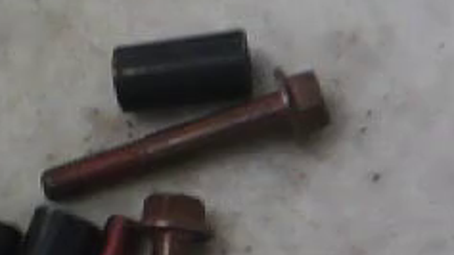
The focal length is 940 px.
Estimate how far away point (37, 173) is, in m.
0.249
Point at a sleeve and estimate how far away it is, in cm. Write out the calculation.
Position in the image: (181, 68)
Opposite edges: (113, 82), (249, 62)
Apparent size = sqrt((249 - 113)^2 + (82 - 62)^2) = 137 px
Physical size ≈ 3.4 cm
Depth = focal length * physical size / apparent size = 940 * 3.4 / 137 = 23.3 cm
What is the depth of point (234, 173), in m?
0.236
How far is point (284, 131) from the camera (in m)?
0.234
